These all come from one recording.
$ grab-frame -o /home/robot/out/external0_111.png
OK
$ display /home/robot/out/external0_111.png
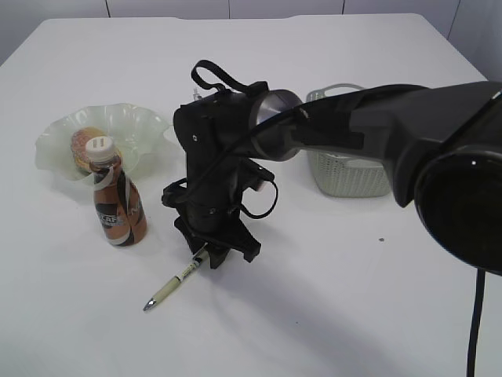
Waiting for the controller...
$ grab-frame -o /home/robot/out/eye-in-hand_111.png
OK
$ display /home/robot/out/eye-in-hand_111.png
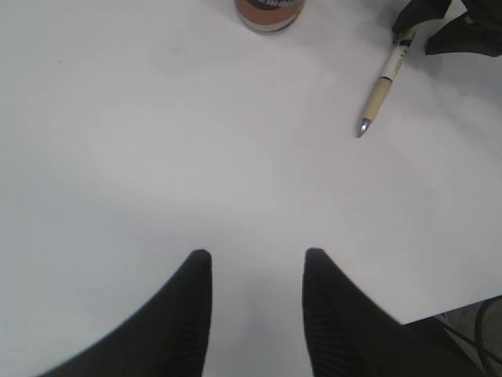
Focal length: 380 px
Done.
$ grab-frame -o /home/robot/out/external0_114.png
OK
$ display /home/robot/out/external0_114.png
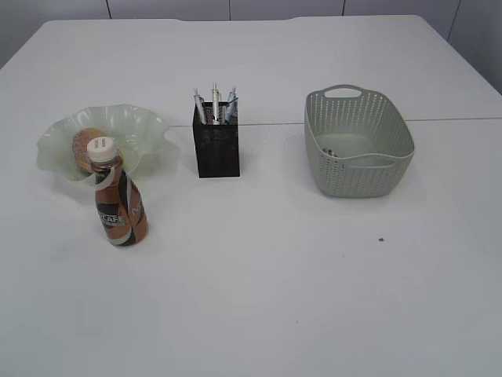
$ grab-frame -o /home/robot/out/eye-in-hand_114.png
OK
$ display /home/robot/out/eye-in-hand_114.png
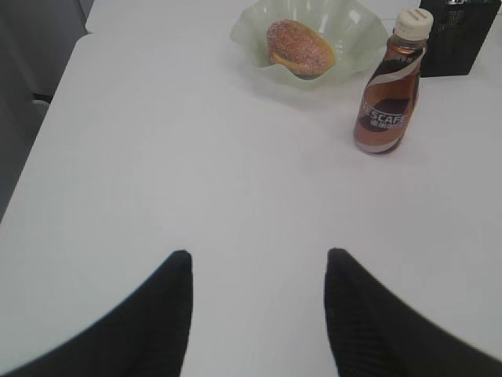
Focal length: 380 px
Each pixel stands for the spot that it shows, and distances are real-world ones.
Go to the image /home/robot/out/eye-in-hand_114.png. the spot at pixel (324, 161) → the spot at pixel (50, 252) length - 31.6 cm.
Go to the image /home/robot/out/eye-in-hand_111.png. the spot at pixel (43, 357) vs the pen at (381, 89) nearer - The spot at pixel (43, 357).
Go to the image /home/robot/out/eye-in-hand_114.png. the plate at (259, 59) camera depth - 55.4 cm.
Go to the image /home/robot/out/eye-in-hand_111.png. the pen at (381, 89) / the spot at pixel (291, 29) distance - 9.2 cm.
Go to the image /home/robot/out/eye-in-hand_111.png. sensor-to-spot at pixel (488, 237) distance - 33.6 cm.
